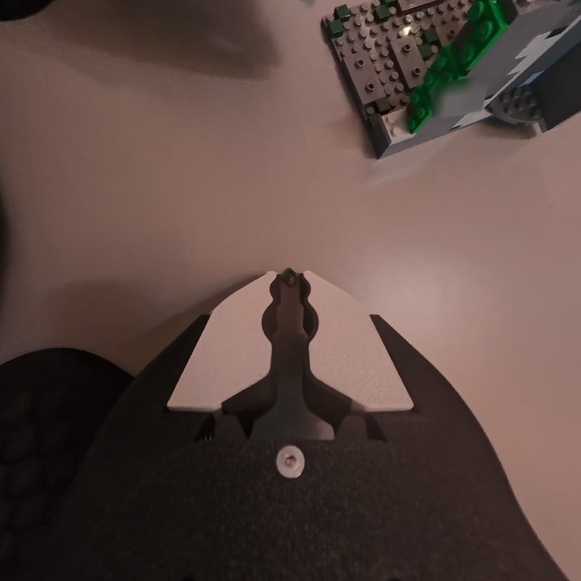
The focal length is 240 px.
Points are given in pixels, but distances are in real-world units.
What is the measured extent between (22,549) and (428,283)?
0.248 metres

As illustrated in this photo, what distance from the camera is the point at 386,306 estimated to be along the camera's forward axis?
0.151m

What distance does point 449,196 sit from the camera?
6.19 inches

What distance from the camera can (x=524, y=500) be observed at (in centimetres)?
15.0

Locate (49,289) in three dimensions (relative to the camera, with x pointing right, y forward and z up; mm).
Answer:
(-137, 138, 1)

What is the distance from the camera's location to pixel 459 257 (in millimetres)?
156

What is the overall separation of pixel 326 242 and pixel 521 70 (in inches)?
4.82

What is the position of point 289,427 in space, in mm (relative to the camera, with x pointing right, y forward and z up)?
(-1, 143, -80)

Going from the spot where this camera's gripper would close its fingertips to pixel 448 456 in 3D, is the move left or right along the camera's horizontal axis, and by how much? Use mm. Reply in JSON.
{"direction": "right", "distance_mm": 35}

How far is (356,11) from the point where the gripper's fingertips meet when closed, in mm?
175

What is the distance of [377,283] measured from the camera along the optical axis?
0.497ft

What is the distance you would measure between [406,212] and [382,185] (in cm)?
2.3

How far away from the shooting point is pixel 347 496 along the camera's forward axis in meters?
0.045

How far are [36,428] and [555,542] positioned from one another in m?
0.301

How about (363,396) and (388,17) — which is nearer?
(363,396)

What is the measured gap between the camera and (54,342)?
0.449 ft

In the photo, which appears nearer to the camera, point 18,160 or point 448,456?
point 448,456

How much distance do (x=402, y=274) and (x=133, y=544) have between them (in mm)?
156

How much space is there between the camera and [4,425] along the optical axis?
0.116m

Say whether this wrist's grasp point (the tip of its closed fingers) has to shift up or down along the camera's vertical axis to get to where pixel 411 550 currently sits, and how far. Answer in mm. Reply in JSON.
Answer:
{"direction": "down", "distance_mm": 50}

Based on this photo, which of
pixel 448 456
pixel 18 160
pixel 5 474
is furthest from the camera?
pixel 18 160

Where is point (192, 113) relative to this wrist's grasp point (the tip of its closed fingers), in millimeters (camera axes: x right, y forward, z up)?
(-60, 4, 99)

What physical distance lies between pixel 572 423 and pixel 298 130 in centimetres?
25.4

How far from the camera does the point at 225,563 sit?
0.038 m

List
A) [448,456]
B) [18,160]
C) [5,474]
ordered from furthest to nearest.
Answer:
1. [18,160]
2. [5,474]
3. [448,456]

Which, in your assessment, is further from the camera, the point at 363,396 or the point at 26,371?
the point at 26,371

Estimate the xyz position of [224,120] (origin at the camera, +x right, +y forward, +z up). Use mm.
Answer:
(-41, 149, 104)
